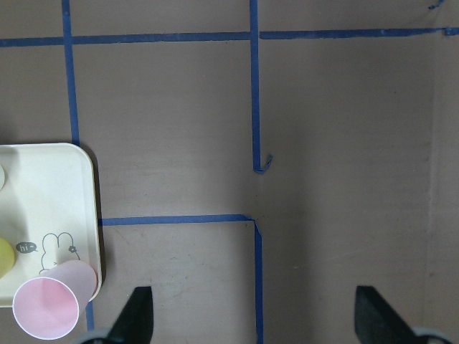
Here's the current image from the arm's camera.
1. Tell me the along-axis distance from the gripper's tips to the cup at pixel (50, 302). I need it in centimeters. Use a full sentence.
Measured along the approach axis, the fingertips are short of the cup at pixel (50, 302) by 26.0 centimeters.
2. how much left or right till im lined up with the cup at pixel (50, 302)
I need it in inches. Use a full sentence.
Laterally, the cup at pixel (50, 302) lies away from the gripper tips by 9.9 inches to the left.
